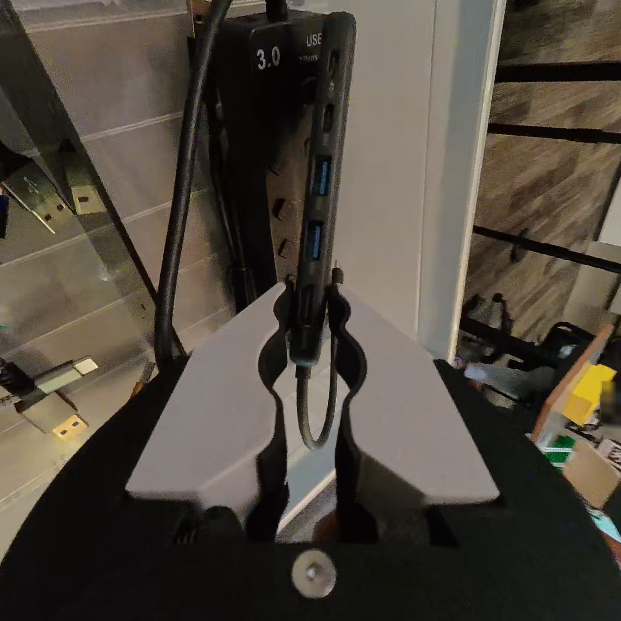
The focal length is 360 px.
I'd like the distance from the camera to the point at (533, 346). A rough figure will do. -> 2.0 m
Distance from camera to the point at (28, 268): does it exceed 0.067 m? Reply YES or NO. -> YES
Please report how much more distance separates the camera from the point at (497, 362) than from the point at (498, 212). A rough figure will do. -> 0.6 m
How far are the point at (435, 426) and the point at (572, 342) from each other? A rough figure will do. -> 2.7 m
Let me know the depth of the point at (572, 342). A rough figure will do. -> 2.3 m
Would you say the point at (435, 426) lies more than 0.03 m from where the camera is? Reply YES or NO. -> YES
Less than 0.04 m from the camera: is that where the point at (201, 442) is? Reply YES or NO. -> NO
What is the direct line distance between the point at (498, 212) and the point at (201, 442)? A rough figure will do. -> 2.4 m
